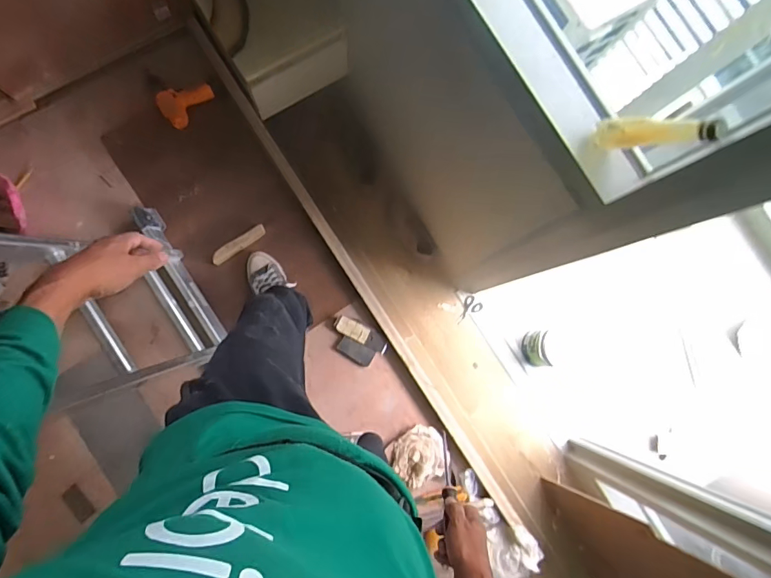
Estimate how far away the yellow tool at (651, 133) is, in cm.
69.5
